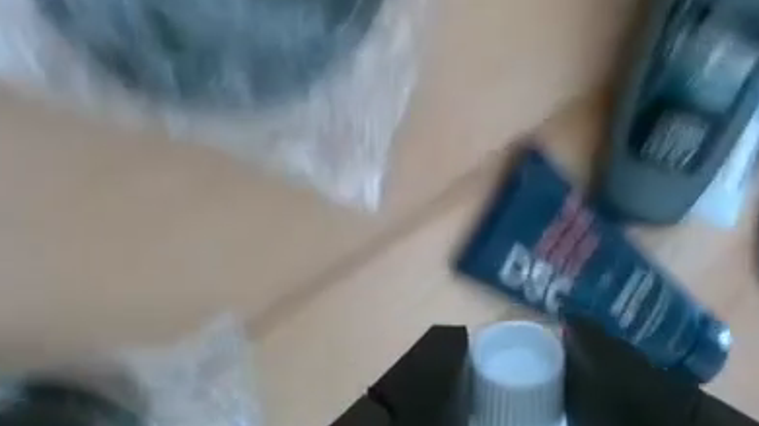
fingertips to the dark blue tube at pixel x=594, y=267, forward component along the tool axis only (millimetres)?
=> 77 millimetres.
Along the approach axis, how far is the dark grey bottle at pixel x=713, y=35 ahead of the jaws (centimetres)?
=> 8.9 centimetres.
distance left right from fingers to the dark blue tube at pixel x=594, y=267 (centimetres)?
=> Right 3.1 centimetres.
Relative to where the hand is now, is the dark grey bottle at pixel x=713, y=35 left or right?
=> Right.
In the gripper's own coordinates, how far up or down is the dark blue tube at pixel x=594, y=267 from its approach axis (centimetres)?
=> Down 2.0 centimetres.
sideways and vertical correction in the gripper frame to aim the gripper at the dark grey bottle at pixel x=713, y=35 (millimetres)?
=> Right 63 millimetres; up 46 millimetres.
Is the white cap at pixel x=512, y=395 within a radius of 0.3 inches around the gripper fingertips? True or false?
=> False.
